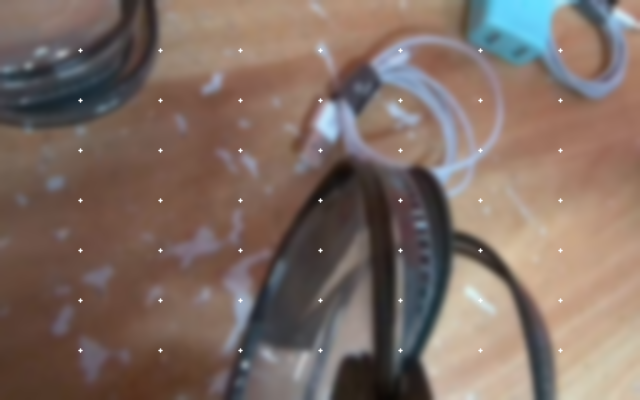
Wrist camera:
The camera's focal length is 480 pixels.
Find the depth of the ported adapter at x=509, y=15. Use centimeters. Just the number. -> 22.7
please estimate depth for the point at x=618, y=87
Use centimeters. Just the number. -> 27.5
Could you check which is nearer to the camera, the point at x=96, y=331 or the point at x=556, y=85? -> point at x=96, y=331
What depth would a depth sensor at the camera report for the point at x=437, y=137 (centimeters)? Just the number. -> 23.3
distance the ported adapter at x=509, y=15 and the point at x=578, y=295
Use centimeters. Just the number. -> 13.9
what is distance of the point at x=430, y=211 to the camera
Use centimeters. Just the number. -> 10.9
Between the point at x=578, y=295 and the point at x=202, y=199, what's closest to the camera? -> point at x=202, y=199
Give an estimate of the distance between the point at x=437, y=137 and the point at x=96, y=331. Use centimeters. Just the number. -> 15.6
